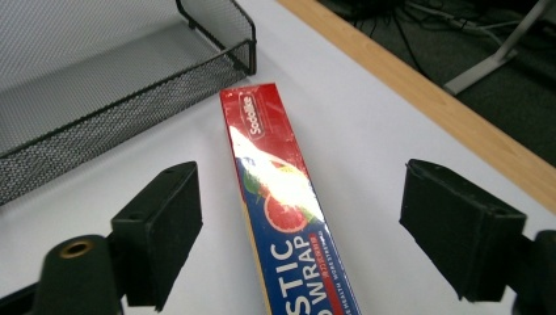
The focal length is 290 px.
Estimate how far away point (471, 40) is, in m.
1.536
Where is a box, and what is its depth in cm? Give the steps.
Pixel: (282, 197)
Opposite edges: (248, 218), (313, 194)
Span in pixels = sqrt((313 - 248)^2 + (218 - 194)^2) = 69 px
True span ≈ 4.9 cm
Depth = focal length * true span / span in pixels = 290 * 4.9 / 69 = 20.6 cm
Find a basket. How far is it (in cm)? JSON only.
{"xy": [99, 79], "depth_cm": 33.3}
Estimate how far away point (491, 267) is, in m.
0.067
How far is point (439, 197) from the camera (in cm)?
7.9
